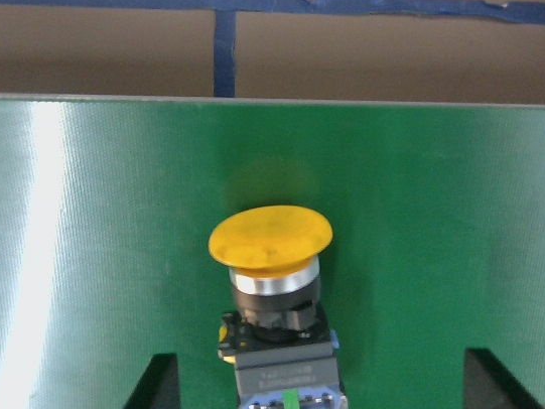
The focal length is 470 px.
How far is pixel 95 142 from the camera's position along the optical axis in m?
0.16

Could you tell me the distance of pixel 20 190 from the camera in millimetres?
165

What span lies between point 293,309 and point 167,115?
7.8cm

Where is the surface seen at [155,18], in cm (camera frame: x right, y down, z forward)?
(-5.4, -8.6, 21.5)

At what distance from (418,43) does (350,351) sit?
0.14m

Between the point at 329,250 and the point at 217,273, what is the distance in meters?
0.04

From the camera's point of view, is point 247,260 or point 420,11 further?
point 420,11

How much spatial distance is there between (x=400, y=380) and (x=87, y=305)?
123 mm

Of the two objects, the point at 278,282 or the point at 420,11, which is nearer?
the point at 278,282

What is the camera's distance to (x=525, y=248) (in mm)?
175

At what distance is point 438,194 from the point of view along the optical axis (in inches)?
6.66

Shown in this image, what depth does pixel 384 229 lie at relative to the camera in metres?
0.17

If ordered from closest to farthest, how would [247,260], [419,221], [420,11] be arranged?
1. [247,260]
2. [419,221]
3. [420,11]

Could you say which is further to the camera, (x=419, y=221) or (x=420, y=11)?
(x=420, y=11)

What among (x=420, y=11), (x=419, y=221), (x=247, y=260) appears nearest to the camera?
(x=247, y=260)

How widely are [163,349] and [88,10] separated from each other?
0.503 ft

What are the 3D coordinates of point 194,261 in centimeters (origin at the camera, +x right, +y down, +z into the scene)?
(-2.8, 2.1, 17.3)

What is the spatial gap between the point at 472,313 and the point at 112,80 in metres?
0.19

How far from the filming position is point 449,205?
0.17m

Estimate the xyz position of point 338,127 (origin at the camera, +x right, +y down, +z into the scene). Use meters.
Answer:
(0.023, -0.027, 0.162)

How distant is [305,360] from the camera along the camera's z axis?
15.2 cm

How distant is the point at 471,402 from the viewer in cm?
14.0

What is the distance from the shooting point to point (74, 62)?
0.22 meters
